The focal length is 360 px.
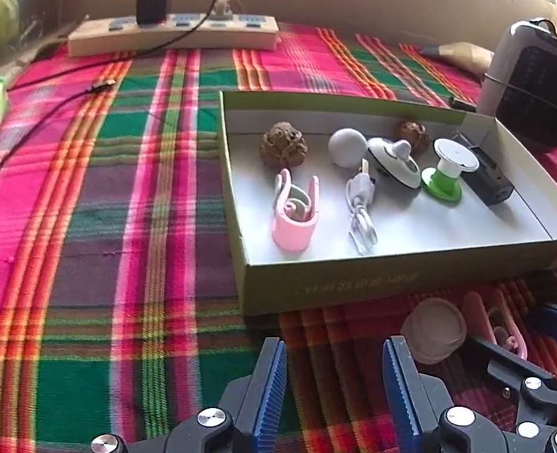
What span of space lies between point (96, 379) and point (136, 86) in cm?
26.0

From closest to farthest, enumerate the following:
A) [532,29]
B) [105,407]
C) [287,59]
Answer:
[105,407] → [532,29] → [287,59]

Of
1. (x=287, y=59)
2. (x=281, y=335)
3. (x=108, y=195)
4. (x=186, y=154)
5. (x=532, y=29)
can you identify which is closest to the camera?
(x=281, y=335)

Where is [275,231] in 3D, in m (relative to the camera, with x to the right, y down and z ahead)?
(-0.002, 0.002, 0.182)

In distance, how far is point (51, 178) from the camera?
0.205m

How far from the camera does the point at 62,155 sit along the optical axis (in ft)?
0.727

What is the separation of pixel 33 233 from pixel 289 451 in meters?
0.174

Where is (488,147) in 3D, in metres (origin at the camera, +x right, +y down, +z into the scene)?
(0.189, -0.077, 0.289)

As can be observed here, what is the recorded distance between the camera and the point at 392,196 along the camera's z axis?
228 millimetres

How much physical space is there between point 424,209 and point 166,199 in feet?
0.526

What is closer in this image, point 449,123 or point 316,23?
point 449,123

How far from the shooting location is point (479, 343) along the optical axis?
0.141 m

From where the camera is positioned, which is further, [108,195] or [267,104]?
[267,104]

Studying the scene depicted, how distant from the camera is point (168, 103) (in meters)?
0.279

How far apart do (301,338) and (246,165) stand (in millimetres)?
118

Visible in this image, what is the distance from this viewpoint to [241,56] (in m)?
0.366

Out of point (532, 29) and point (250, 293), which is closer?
point (250, 293)

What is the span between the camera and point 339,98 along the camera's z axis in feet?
0.807

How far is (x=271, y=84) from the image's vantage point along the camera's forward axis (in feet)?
1.056

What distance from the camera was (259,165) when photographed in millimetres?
230

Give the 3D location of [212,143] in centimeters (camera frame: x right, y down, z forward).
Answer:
(-4.6, -5.7, 24.3)

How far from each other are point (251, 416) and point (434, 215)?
0.186 m

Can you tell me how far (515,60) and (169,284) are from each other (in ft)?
1.155
